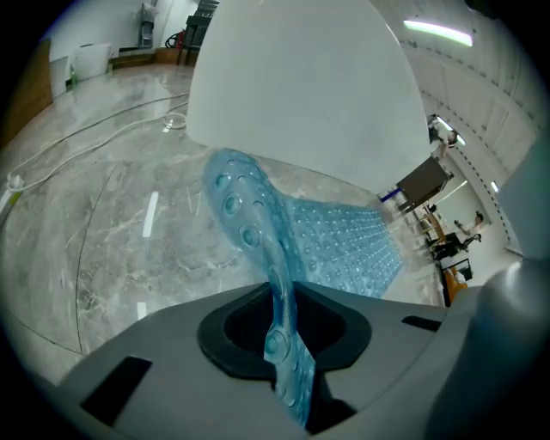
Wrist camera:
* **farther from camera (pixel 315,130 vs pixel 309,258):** pixel 315,130
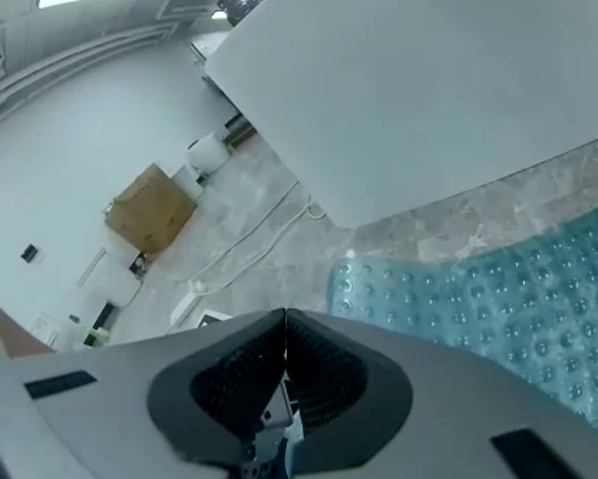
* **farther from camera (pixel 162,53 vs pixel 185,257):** pixel 162,53
